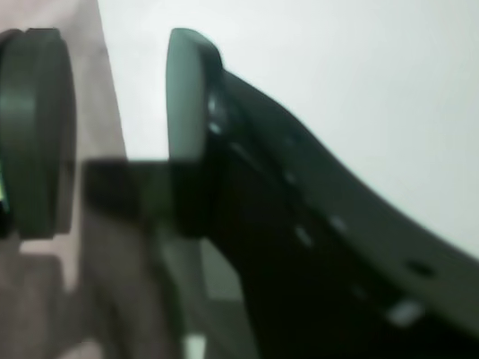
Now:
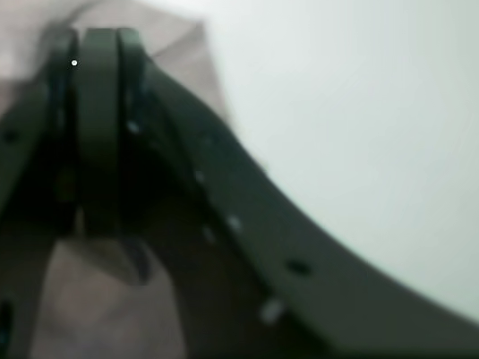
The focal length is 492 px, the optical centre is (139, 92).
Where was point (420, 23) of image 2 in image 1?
[423, 117]
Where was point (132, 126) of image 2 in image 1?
on the gripper
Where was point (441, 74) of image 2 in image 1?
[474, 181]
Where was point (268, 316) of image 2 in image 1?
on the gripper
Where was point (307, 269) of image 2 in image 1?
on the gripper
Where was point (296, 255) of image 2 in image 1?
on the gripper
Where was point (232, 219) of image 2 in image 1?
on the gripper
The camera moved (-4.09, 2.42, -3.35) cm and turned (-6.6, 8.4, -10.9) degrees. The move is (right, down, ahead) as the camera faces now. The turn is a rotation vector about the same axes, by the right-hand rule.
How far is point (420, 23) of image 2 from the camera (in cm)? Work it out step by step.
Same point in image 1: (423, 117)
Lens distortion: small
With the camera's turn undone = (423, 117) rotated by (6.6, -8.4, 10.9) degrees = (329, 104)
Parallax in x = 329 - 420 = -91 px
Pixels from centre = 329 - 139 = 190 px
Depth = (focal length · move right - pixels from centre · move ahead) / parallax = (492 · (-4.09) - 190 · (-3.35)) / (-91) = (-2012.28 - (-636.5)) / (-91) = -1375.78 / (-91) = 15.1 cm
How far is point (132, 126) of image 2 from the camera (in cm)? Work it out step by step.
Same point in image 1: it moves with the camera, so can't triangulate
Depth ≈ 9.0 cm
